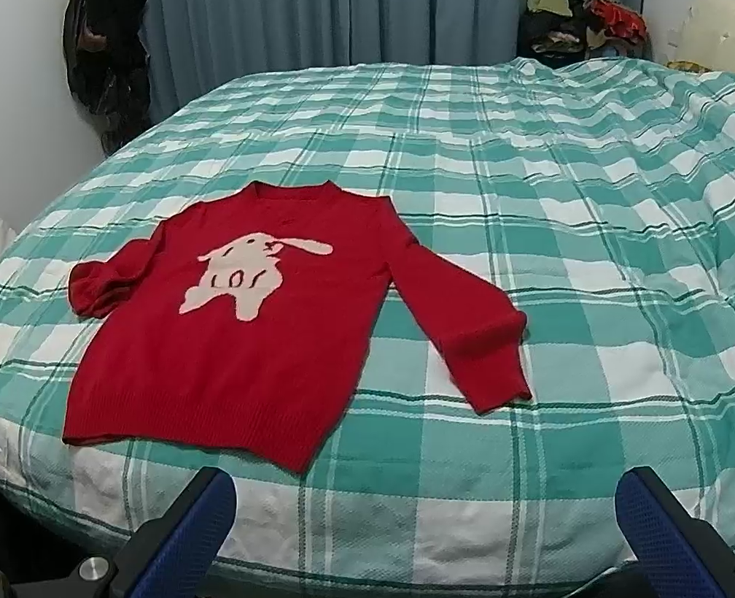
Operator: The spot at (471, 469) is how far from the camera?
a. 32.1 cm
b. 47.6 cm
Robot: a. 32.1 cm
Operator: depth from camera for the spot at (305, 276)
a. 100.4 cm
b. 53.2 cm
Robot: b. 53.2 cm
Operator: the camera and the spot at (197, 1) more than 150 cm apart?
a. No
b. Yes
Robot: b. Yes
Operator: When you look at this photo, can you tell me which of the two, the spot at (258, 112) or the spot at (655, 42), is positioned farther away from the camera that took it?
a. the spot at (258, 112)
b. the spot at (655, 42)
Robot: b. the spot at (655, 42)
